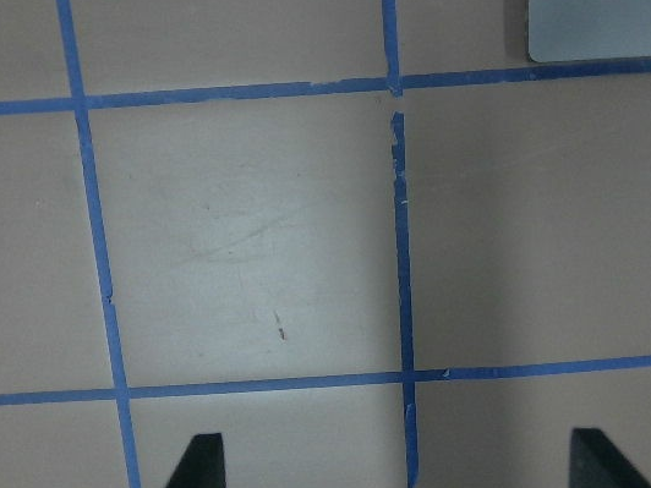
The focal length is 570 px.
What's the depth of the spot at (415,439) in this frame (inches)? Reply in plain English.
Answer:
The camera is separated from the spot at (415,439) by 19.3 in.
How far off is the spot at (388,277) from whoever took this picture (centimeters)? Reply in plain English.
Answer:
The depth of the spot at (388,277) is 46.0 cm.
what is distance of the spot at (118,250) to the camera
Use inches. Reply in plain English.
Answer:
The distance from the camera to the spot at (118,250) is 18.2 in.
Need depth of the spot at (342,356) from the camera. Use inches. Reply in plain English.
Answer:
Seen from the camera, the spot at (342,356) lies at a depth of 18.7 in.
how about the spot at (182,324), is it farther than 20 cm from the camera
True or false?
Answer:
True
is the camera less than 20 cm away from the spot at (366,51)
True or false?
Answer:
False
